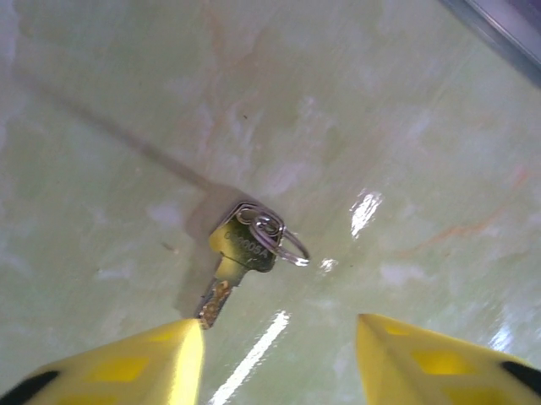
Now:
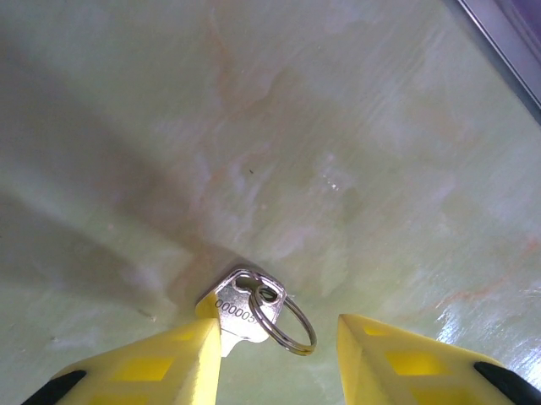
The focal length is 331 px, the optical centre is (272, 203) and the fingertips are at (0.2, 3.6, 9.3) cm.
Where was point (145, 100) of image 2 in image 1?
[158, 65]
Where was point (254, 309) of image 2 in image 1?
[258, 239]
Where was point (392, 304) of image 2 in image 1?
[388, 239]
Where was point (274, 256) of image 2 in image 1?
[272, 192]
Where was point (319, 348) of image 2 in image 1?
[324, 284]
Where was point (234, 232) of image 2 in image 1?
[236, 171]
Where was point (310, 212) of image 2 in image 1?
[299, 150]
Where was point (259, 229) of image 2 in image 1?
[257, 168]
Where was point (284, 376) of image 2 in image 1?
[294, 310]
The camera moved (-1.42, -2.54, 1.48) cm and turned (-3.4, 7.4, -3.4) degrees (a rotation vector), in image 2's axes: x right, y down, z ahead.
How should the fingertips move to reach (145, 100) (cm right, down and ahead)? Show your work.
In image 1: (158, 65)
Lens distortion: small
Corrected for the turn = (158, 65) rotated by (3.4, -7.4, 3.4) degrees = (113, 24)
Parallax in y = 24 - 100 = -76 px
Pixels from centre = 24 - 203 = -179 px
Depth = (focal length · move down - pixels from centre · move ahead) / parallax = (331 · (-2.54) - (-179) · 1.48) / (-76) = (-840.74 - (-264.92)) / (-76) = -575.82 / (-76) = 7.6 cm
Right of the camera = (x - centre x) · depth / focal length = (145 - 272) · 7.6 / 331 = -2.9 cm
Down from the camera = (y - centre y) · depth / focal length = (100 - 203) · 7.6 / 331 = -2.4 cm
Offset = (right, down, depth) - fingertips = (-2.9, -2.4, 7.6) - (0.2, 3.6, 9.3) = (-3.1, -6.0, -1.7) cm
Between the fingers? no
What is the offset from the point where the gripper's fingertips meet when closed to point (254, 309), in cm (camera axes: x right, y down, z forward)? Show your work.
In image 1: (258, 239)
Lens distortion: small
Corrected for the turn = (258, 239) rotated by (3.4, -7.4, 3.4) degrees = (213, 217)
Parallax in y = 217 - 309 = -92 px
Pixels from centre = 217 - 203 = 14 px
Depth = (focal length · move down - pixels from centre · move ahead) / parallax = (331 · (-2.54) - 14 · 1.48) / (-92) = (-840.74 - 20.72) / (-92) = -861.46 / (-92) = 9.4 cm
Right of the camera = (x - centre x) · depth / focal length = (254 - 272) · 9.4 / 331 = -0.5 cm
Down from the camera = (y - centre y) · depth / focal length = (309 - 203) · 9.4 / 331 = 3.0 cm
Offset = (right, down, depth) - fingertips = (-0.5, 3.0, 9.4) - (0.2, 3.6, 9.3) = (-0.7, -0.6, 0.1) cm
Between the fingers? yes
